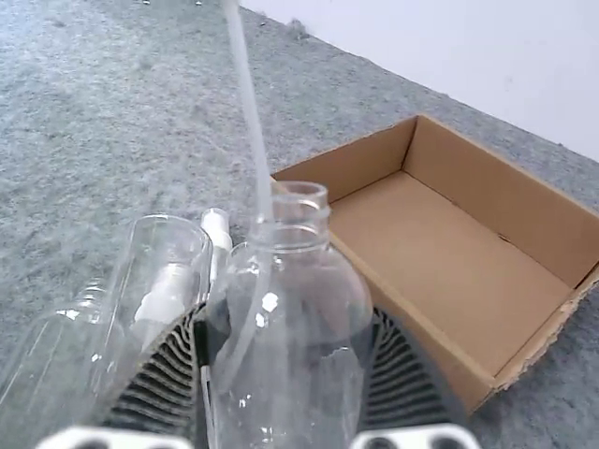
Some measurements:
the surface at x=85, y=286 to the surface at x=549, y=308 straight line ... 28.9 centimeters
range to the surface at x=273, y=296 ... 10.2 centimeters
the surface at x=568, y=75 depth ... 40.4 centimeters
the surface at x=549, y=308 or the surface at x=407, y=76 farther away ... the surface at x=407, y=76
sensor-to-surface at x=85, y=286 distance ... 24.1 centimeters
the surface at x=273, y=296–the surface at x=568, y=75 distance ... 42.8 centimeters
